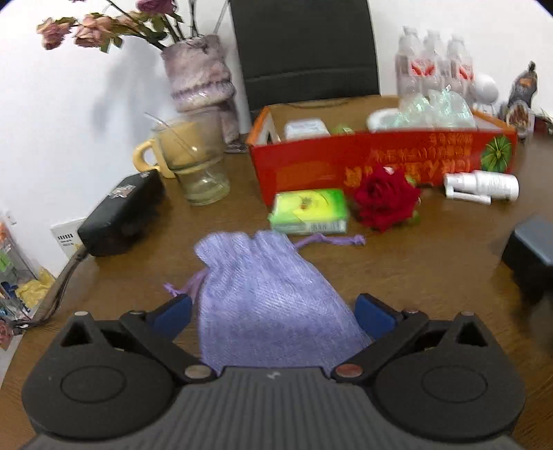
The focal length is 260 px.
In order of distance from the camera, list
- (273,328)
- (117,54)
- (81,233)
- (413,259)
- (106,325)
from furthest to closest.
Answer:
(117,54) → (81,233) → (413,259) → (273,328) → (106,325)

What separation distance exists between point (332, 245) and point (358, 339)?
91mm

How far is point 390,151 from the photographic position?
22.3 centimetres

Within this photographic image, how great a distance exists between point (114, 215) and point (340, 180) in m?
0.242

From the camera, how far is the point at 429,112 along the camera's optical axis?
27.1cm

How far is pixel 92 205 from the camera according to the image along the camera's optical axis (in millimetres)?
732

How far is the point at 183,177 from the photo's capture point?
287 millimetres

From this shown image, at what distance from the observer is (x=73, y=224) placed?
789 millimetres

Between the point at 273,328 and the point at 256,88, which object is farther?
the point at 256,88

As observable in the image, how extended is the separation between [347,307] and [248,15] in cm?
48.0

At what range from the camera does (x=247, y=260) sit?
19.2 cm

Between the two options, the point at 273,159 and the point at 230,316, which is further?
the point at 273,159

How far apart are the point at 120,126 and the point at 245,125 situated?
365 mm

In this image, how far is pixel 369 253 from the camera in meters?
0.191

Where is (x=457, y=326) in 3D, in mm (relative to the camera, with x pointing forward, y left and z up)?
(71, -65, -33)

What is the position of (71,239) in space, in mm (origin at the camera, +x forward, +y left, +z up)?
(838, 863, -26)

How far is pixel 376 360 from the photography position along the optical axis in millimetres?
64

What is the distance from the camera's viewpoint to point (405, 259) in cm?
17.9

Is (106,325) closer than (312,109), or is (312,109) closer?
(106,325)

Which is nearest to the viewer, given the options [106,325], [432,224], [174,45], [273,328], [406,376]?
[406,376]

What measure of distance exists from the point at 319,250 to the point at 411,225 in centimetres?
8.9

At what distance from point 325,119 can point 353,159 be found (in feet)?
0.707

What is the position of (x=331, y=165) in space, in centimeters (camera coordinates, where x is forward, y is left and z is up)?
(23.7, -5.4, 6.4)
